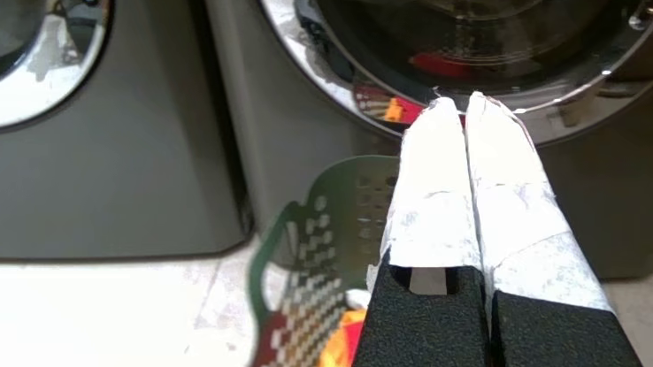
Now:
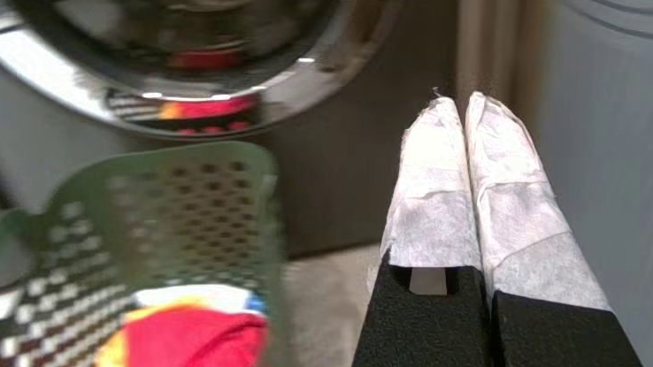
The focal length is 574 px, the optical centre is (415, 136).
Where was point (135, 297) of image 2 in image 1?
[347, 295]
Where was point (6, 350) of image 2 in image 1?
[274, 342]
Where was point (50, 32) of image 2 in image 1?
[337, 26]
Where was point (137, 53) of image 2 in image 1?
[412, 58]
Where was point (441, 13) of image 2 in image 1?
out of view
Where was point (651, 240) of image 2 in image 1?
out of view
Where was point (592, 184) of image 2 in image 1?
out of view
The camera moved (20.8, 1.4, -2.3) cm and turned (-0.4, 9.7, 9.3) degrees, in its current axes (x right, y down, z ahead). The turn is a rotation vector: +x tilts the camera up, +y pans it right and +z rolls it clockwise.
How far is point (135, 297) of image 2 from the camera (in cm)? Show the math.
Same point in image 1: (347, 295)
Lens distortion: small
Without the rotation = (347, 295) rotated by (0.4, -9.7, -9.3) degrees = (274, 313)
Disparity in x = 274 - 135 = 139 px
Pixels from centre = 274 - 415 = -141 px
Depth = (focal length * move right - pixels from centre * move ahead) / disparity = (574 * 20.8 - (-141) * (-2.3)) / 139 = (11939.2 - 324.3) / 139 = 11614.9 / 139 = 83.6 cm
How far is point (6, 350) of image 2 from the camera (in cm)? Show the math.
Same point in image 1: (274, 342)
Lens distortion: small
Without the rotation = (274, 342) rotated by (0.4, -9.7, -9.3) degrees = (204, 378)
Disparity in x = 204 - 6 = 198 px
Pixels from centre = 204 - 415 = -211 px
Depth = (focal length * move right - pixels from centre * move ahead) / disparity = (574 * 20.8 - (-211) * (-2.3)) / 198 = (11939.2 - 485.3) / 198 = 11453.9 / 198 = 57.8 cm
